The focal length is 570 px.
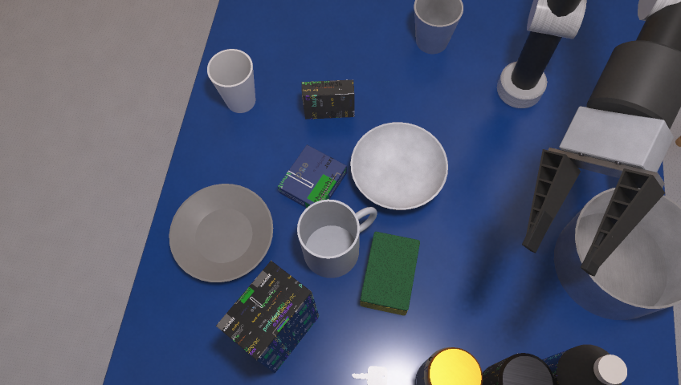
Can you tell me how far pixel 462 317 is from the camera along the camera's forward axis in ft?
2.663

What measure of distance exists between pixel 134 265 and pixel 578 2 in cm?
128.5

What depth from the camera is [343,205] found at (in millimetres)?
775

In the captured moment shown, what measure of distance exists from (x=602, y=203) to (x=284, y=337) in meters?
0.497

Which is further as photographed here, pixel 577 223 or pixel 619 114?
pixel 577 223

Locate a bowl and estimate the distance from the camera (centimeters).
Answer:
[399,166], 90.3 centimeters

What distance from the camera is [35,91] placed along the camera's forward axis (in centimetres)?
179.1

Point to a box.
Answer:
(271, 317)

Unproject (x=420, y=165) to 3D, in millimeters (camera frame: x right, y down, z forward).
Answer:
(127, -43, 902)

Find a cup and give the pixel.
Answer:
[233,73]

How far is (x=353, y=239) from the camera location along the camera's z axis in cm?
85.7

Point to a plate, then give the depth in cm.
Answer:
[221, 233], 86.5 cm

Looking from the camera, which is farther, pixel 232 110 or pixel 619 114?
pixel 232 110

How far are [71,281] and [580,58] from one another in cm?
136.9

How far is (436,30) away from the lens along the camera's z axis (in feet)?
3.004

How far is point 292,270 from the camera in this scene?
2.769ft

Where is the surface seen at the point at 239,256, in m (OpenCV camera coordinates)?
(-0.152, 0.096, 0.850)

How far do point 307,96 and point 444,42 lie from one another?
10.39 inches

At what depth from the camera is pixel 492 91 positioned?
959 mm

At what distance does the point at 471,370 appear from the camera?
2.164ft

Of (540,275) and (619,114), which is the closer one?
(619,114)
